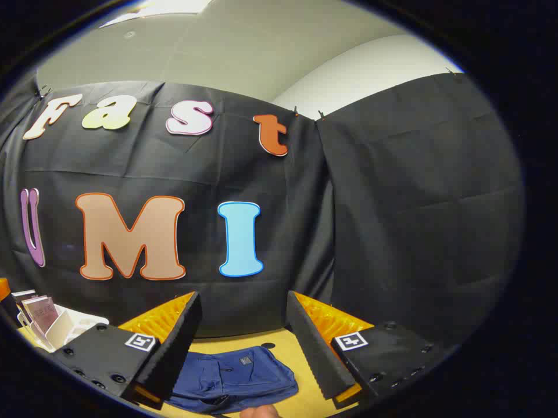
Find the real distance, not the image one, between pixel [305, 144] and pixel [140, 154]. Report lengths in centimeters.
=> ~85.5 centimeters
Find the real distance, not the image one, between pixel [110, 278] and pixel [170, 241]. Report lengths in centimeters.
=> ~26.5 centimeters
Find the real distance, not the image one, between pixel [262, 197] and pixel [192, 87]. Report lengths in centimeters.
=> ~76.3 centimeters
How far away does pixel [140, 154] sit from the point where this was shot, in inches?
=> ~21.3 inches
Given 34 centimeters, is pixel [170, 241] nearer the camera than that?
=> no
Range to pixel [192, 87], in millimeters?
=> ~730 millimeters
